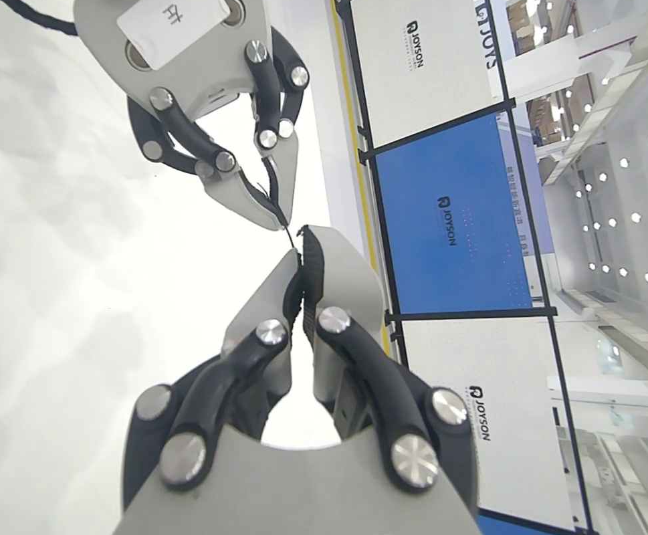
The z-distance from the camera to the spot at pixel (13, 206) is 0.205 metres.
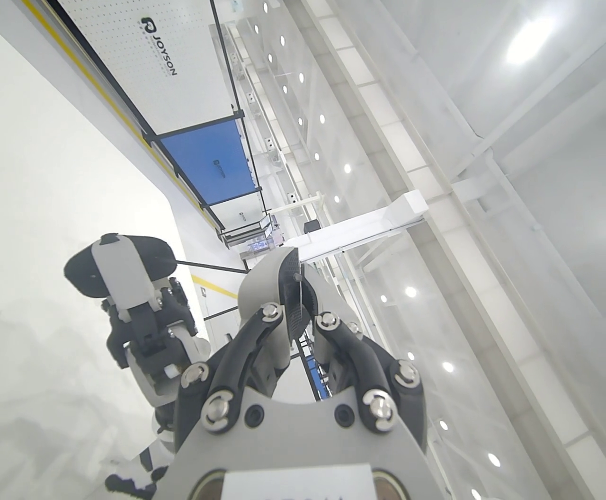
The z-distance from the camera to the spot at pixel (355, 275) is 4.761 metres.
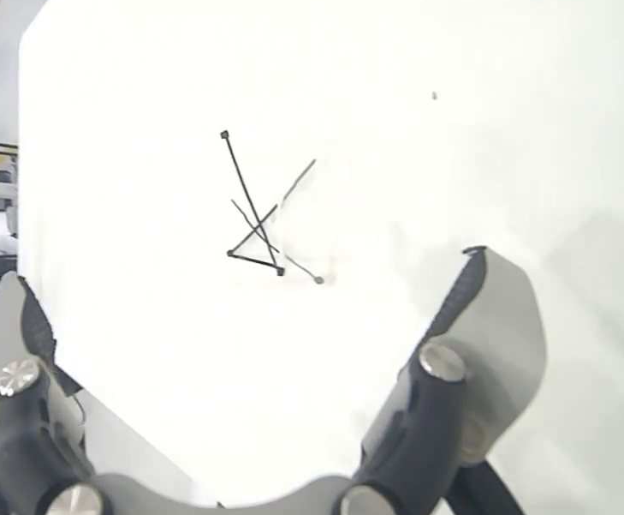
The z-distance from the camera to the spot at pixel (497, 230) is 0.190 metres.
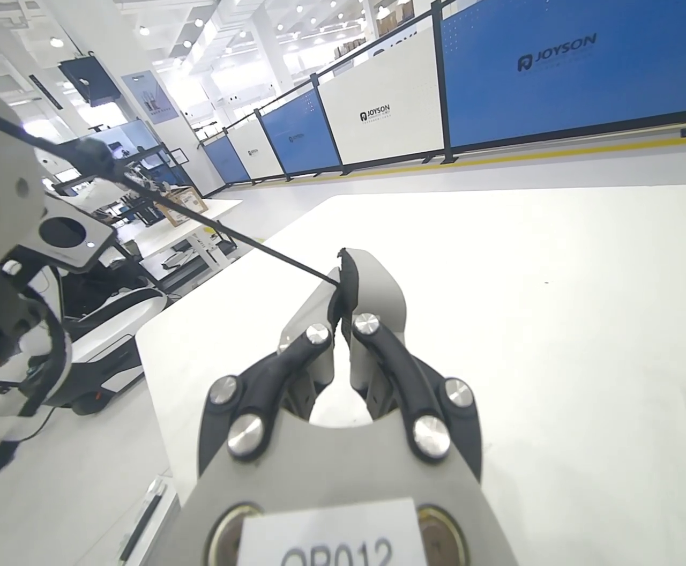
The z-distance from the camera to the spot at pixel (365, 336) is 0.086 metres.
